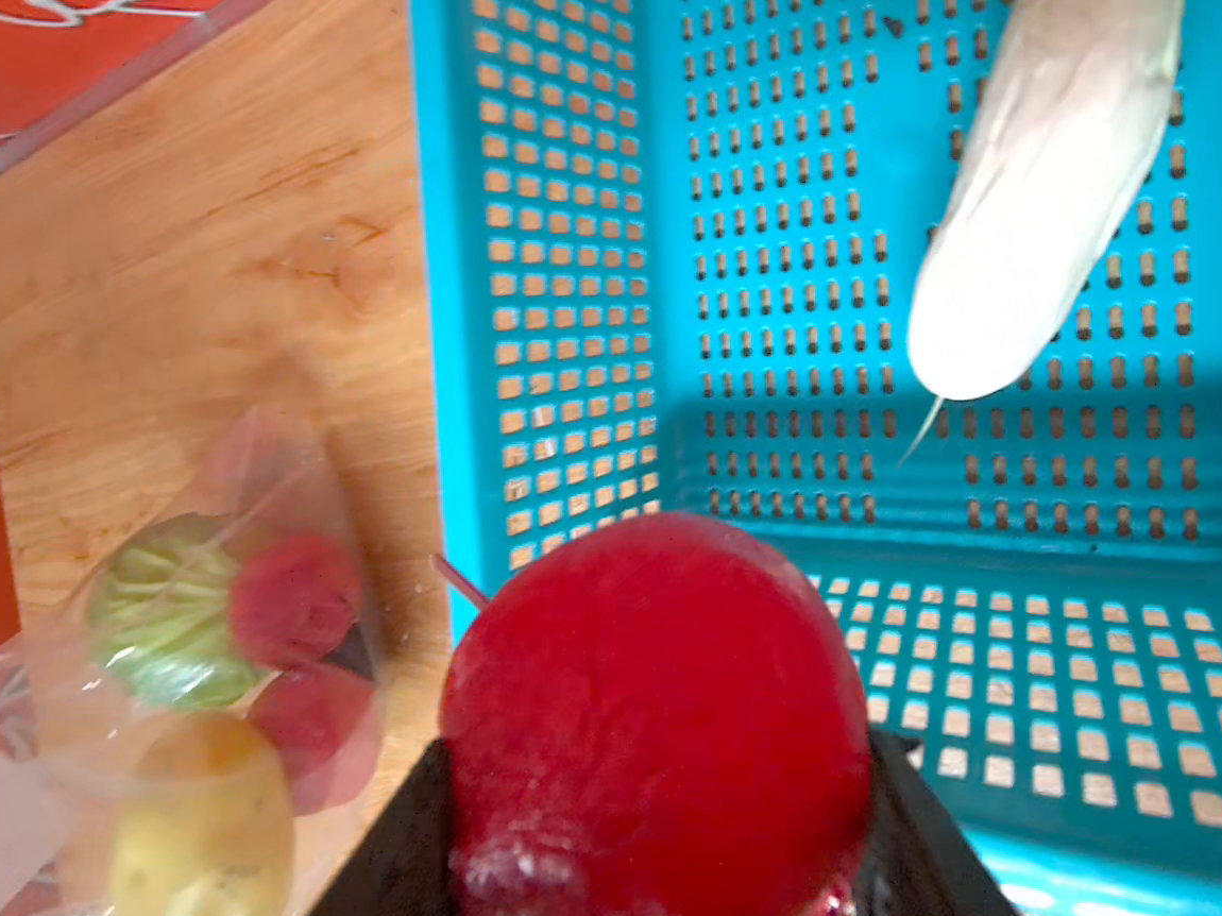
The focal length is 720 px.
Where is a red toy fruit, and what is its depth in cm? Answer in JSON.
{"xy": [654, 690], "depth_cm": 8.1}
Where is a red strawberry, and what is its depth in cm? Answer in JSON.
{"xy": [299, 588], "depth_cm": 34.5}
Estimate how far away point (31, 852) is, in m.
0.280
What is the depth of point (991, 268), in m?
0.209
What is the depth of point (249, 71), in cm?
42.2
